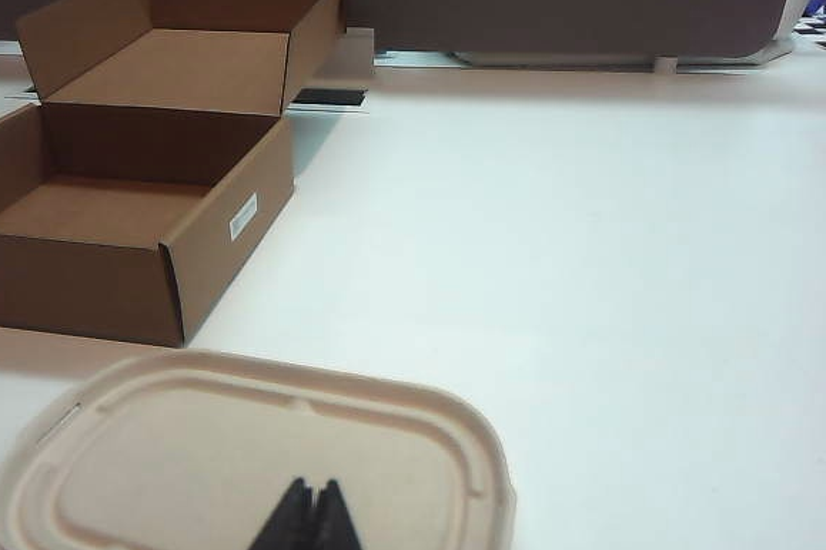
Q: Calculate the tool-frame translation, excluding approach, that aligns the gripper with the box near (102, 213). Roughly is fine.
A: left 20 cm and down 14 cm
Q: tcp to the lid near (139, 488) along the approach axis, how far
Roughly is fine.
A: 12 cm
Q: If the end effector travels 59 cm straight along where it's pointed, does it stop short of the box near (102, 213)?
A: nope
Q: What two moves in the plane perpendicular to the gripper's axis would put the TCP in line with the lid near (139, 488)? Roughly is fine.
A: left 9 cm and down 14 cm
